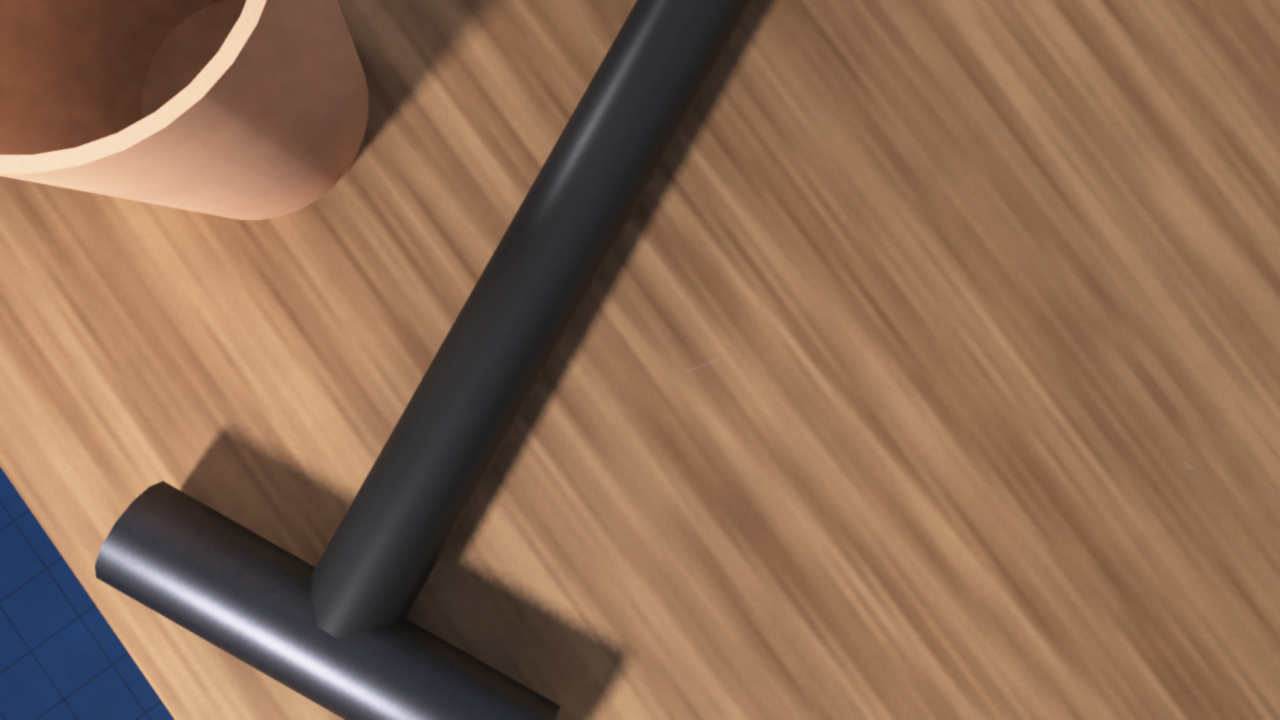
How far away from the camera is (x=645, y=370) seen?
283 millimetres

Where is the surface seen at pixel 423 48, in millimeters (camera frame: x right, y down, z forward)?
(-56, -81, 288)

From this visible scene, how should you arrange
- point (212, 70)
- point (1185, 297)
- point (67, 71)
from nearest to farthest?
point (212, 70) < point (67, 71) < point (1185, 297)

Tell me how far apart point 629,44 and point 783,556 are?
0.430ft

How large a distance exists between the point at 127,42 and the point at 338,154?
0.060 meters

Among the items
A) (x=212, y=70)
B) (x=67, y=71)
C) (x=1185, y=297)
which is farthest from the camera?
(x=1185, y=297)

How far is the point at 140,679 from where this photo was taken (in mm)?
1112

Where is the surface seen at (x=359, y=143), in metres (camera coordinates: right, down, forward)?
(-0.072, -0.055, 0.284)

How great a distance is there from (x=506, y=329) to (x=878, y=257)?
9.8 centimetres

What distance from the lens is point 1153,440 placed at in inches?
11.08

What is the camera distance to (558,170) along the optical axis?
262mm

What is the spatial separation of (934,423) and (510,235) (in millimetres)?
116

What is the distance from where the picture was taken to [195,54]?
28.4 centimetres

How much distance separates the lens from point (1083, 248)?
284mm

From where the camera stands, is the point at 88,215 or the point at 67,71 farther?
the point at 88,215

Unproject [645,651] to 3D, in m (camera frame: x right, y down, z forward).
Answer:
(0.001, 0.073, 0.278)

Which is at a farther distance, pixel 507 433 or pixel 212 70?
pixel 507 433

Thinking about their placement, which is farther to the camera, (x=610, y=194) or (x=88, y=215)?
(x=88, y=215)

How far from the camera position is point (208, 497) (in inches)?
11.06

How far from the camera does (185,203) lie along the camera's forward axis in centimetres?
23.6

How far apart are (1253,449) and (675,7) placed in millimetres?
182

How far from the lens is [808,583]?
0.279 m

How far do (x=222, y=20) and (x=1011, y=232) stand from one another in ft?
0.686
